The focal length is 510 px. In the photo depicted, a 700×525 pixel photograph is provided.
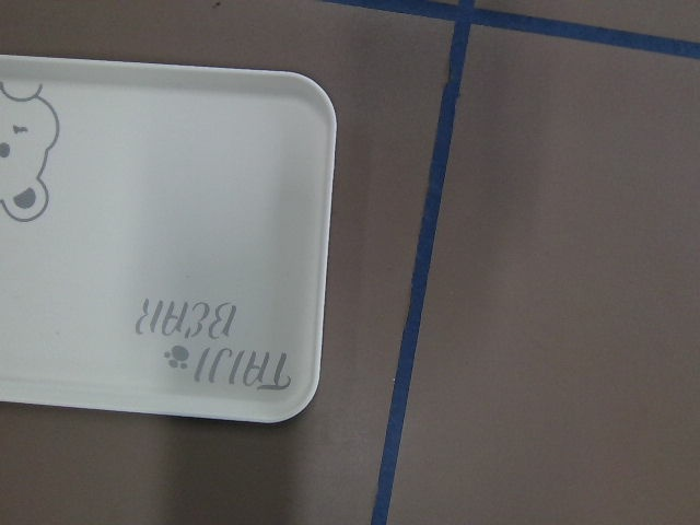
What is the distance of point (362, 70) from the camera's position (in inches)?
12.85

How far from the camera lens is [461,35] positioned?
0.325m

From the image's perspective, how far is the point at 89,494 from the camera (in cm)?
34.2

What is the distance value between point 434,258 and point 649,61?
0.186 metres

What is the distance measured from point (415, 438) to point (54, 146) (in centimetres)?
30.7

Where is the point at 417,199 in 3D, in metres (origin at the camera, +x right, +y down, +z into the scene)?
(0.043, -0.040, 0.330)

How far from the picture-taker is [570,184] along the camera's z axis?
0.328 metres

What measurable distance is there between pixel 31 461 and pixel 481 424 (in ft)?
1.001

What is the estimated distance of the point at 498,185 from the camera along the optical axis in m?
0.329

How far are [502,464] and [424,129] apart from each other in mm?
227

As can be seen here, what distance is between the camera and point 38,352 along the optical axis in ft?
1.107

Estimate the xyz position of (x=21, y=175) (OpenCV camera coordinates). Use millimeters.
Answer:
(-218, -56, 333)

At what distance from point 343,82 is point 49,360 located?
268 mm

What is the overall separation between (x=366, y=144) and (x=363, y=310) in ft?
0.354

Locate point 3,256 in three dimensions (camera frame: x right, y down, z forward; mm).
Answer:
(-231, -3, 335)

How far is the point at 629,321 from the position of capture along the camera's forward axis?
0.331 meters

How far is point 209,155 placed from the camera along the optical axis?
0.330m

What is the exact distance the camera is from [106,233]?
334 millimetres
